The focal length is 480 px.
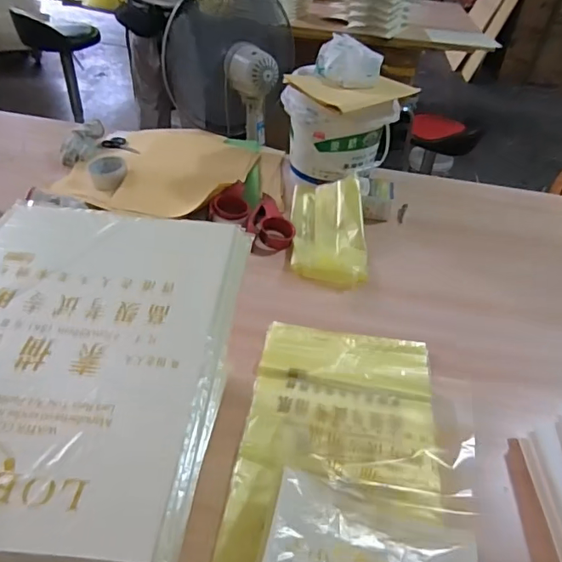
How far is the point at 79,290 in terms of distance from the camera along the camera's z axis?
0.474 meters

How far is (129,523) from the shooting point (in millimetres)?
314

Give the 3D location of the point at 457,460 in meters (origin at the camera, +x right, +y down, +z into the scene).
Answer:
(0.246, 0.250, 0.661)

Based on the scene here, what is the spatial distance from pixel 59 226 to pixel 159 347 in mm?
222

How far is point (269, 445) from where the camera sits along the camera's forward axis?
0.691 m

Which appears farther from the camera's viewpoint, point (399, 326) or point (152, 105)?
point (152, 105)

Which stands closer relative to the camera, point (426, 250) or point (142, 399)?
point (142, 399)

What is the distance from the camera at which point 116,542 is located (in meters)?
0.305

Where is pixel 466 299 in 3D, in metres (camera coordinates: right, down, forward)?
(0.406, 0.041, 1.047)

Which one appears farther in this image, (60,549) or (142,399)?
(142,399)

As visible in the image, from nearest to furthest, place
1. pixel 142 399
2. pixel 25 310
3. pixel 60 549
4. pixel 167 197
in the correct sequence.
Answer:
pixel 60 549, pixel 142 399, pixel 25 310, pixel 167 197

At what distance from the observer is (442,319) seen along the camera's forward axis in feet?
3.474

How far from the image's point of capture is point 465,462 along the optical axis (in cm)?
67.0

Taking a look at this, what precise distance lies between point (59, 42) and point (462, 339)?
2267 millimetres

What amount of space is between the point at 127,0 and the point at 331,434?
2247 mm

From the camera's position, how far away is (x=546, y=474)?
636 millimetres

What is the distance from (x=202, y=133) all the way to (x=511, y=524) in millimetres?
1217

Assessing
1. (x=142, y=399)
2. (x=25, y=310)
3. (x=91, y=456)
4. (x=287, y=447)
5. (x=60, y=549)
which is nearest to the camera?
(x=60, y=549)

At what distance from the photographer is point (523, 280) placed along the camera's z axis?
1.002 meters

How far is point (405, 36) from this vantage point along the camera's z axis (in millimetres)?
2397

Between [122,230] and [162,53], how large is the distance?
6.766 ft

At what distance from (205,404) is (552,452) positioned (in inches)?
20.08

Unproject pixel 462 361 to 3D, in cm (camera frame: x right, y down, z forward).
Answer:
(38.7, 17.2, 101.4)
